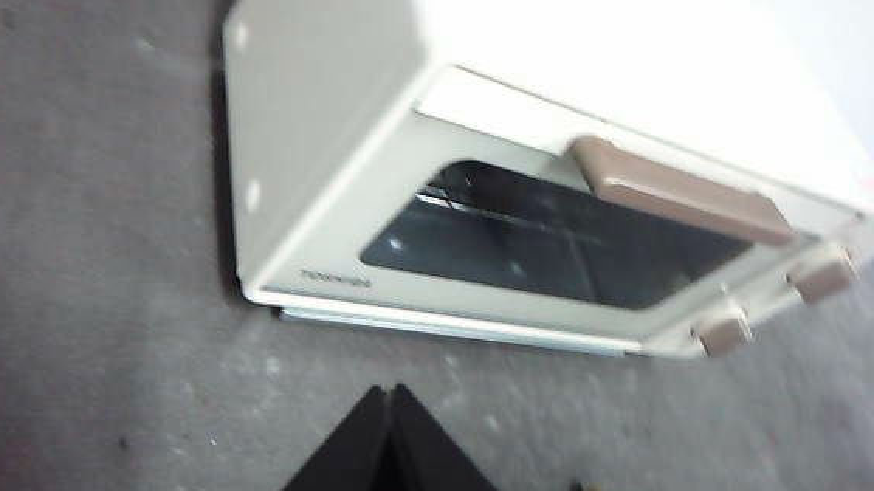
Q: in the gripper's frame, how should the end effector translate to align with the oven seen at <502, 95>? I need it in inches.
1.6 inches right / 1.1 inches up
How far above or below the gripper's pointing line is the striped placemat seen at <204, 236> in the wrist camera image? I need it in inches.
Striped placemat not visible
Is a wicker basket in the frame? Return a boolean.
False
